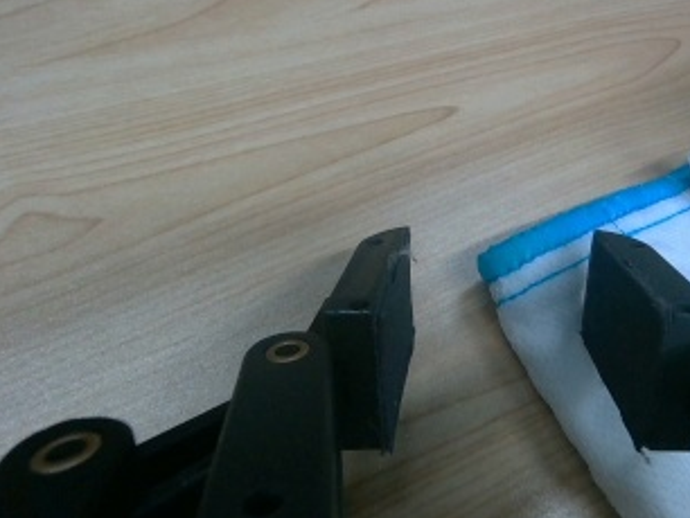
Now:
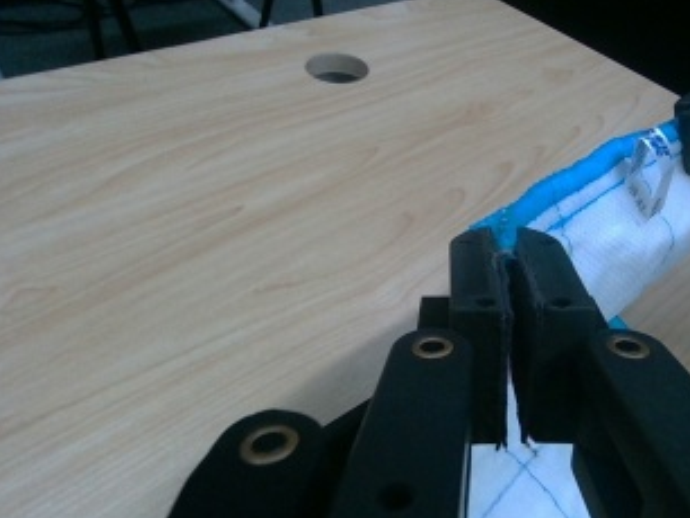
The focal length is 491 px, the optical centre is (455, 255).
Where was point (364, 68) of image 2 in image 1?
out of view
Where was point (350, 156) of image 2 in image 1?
[635, 45]
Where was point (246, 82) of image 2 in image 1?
out of view
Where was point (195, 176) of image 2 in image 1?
[371, 26]
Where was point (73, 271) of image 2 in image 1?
[136, 188]
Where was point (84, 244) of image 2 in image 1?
[163, 129]
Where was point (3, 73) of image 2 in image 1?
out of view
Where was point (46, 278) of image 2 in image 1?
[82, 193]
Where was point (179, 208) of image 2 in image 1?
[342, 86]
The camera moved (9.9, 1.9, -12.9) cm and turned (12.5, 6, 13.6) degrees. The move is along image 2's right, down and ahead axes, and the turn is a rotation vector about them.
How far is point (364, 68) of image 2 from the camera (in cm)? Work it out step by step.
Same point in image 1: out of view, so can't triangulate
Depth by eye ≈ 40.9 cm
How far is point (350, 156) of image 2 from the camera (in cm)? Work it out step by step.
Same point in image 1: (635, 45)
Lens distortion: small
With the camera's turn undone = (635, 45) rotated by (-12.5, -6, -13.6) degrees = (532, 139)
Shift in x = 532 - 350 = 182 px
Pixels from centre = 532 - 455 = 77 px
Depth = (focal length * move right - pixels from centre * move ahead) / shift = (491 * 9.9 - 77 * (-12.9)) / 182 = (4860.9 - (-993.3)) / 182 = 5854.2 / 182 = 32.2 cm
